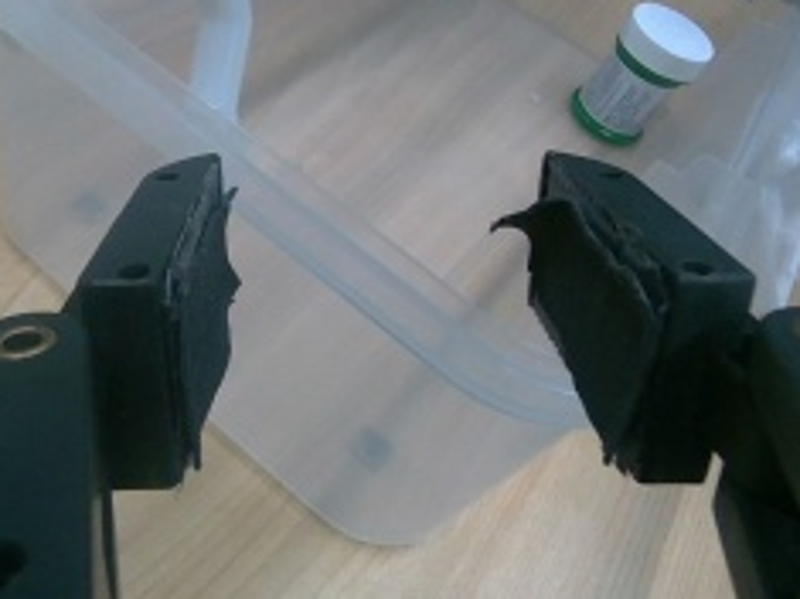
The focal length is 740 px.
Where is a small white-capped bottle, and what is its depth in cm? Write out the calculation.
Position in the image: (662, 52)
Edges: (592, 133), (683, 19)
Apparent span = √((683 - 592)² + (133 - 19)²) = 146 px
Actual span ≈ 6.3 cm
Depth = focal length × actual span / apparent span = 740 × 6.3 / 146 = 31.9 cm
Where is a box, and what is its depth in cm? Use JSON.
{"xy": [437, 11], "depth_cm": 39.1}
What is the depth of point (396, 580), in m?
0.199
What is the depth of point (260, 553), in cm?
19.4
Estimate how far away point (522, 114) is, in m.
0.354
